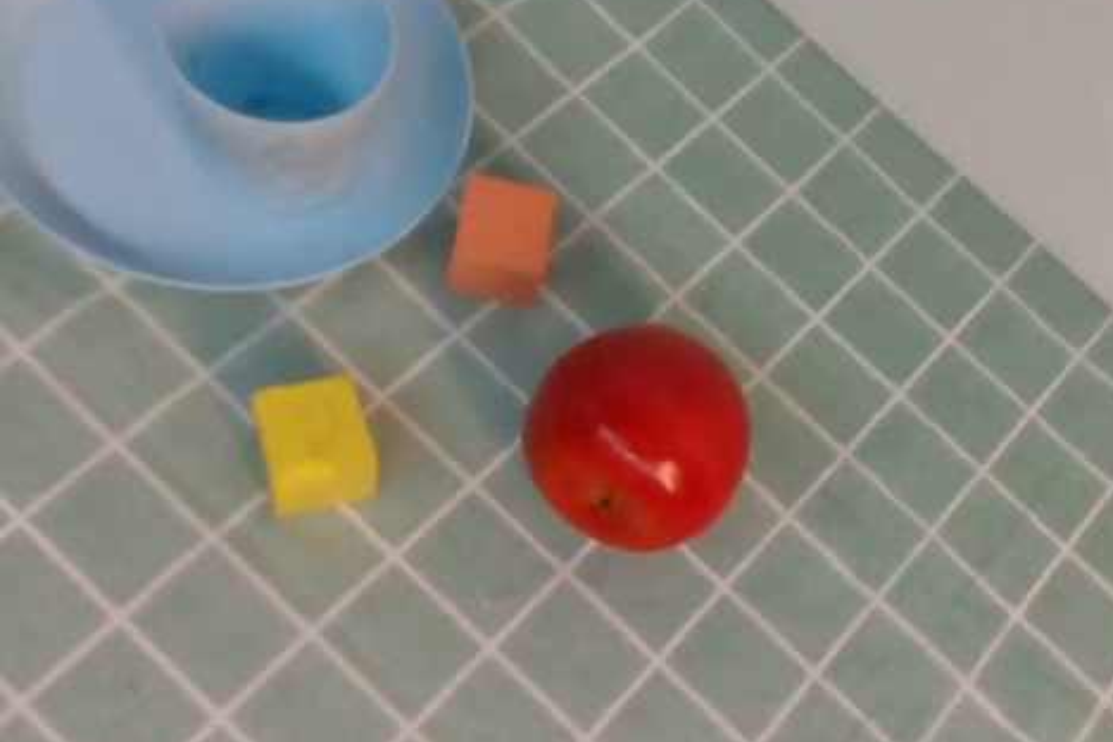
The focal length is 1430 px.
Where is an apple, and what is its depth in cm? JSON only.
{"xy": [636, 434], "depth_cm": 49.6}
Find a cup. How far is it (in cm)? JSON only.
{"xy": [281, 55], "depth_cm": 55.9}
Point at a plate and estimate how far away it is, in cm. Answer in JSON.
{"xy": [96, 143], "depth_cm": 54.2}
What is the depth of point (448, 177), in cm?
56.9
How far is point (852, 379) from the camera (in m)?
0.609
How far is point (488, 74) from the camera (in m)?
0.611
